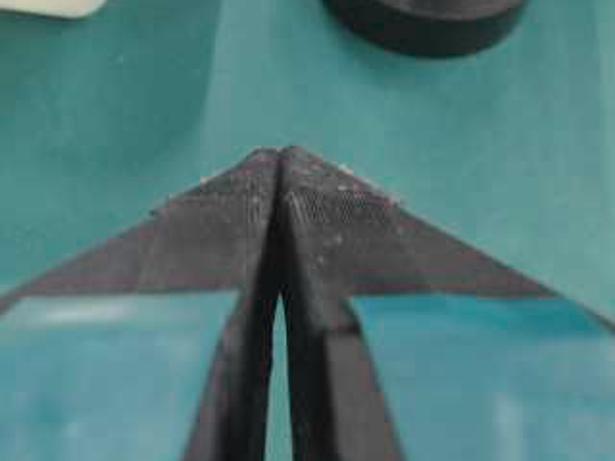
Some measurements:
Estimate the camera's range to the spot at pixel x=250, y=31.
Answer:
286 mm
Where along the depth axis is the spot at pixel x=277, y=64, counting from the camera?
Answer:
281 mm
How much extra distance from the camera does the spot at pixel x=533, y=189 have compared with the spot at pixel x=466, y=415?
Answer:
198 mm
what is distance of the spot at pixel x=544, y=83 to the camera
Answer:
291 mm
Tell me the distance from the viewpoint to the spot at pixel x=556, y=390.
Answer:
77 mm
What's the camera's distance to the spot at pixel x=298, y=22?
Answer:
290 mm
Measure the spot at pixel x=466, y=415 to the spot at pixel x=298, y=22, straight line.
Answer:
223 mm
